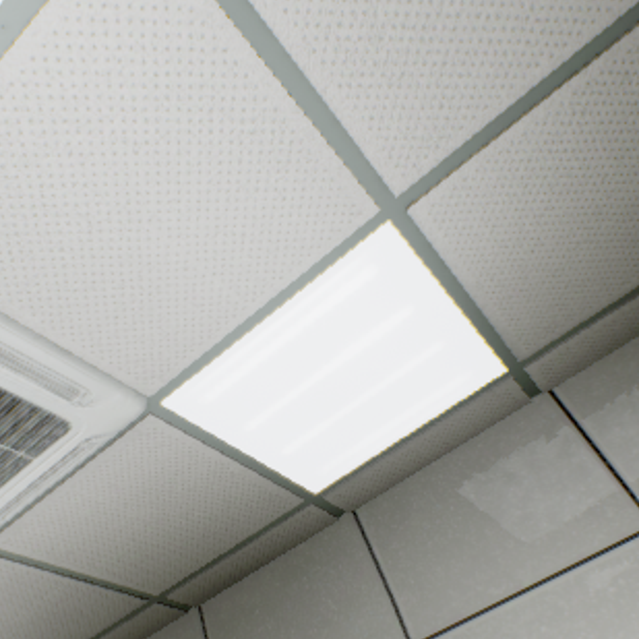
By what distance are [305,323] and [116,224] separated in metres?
0.69

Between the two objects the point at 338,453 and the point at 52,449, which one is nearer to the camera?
the point at 52,449

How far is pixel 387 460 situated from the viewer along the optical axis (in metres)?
2.83

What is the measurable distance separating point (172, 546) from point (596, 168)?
2152 mm

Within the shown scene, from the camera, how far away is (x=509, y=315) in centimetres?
244

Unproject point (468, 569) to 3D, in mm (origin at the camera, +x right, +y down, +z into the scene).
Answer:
(594, 1012, 2584)

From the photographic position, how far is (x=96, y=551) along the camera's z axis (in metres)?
2.65

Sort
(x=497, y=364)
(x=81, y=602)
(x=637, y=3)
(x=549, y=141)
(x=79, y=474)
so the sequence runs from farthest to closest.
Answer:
(x=81, y=602) → (x=497, y=364) → (x=79, y=474) → (x=549, y=141) → (x=637, y=3)

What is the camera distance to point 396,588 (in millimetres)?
2702

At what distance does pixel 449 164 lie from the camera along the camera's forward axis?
198 centimetres

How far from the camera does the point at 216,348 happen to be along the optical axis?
214 centimetres

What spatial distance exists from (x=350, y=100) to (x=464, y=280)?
30.2 inches

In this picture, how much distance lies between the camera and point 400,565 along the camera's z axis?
2.75 metres

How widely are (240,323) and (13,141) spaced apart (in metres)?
0.82

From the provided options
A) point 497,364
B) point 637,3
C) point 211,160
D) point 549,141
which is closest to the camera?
point 211,160

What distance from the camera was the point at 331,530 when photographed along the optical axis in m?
3.03

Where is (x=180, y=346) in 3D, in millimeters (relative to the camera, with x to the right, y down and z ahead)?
(-443, 94, 2073)

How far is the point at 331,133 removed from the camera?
1.80 m

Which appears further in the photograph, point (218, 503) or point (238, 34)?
point (218, 503)

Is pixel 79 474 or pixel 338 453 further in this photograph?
pixel 338 453

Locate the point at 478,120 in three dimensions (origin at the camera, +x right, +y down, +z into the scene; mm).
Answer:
(404, -496, 1904)

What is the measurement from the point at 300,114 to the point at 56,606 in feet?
8.07

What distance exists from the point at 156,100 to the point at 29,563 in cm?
201
